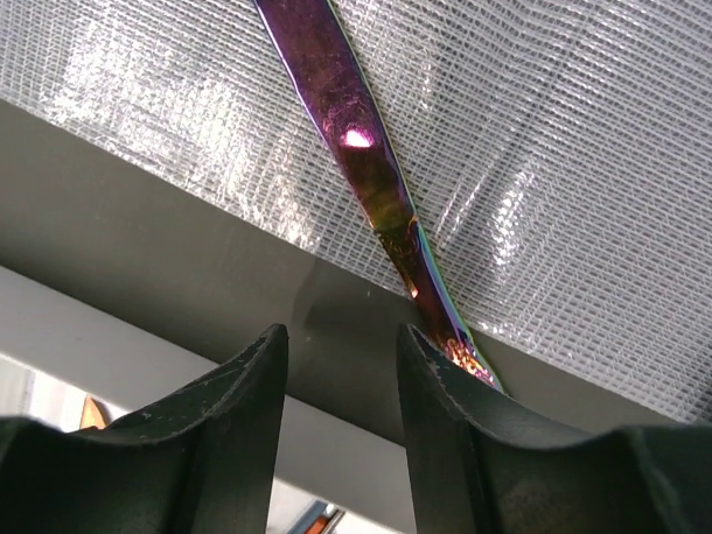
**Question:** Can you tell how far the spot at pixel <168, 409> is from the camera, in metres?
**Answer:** 0.079 m

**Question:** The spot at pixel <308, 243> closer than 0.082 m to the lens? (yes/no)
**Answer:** no

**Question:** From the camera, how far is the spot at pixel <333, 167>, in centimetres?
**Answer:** 13.9 cm

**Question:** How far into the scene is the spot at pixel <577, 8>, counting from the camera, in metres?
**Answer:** 0.116 m

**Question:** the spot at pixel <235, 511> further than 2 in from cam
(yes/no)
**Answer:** yes

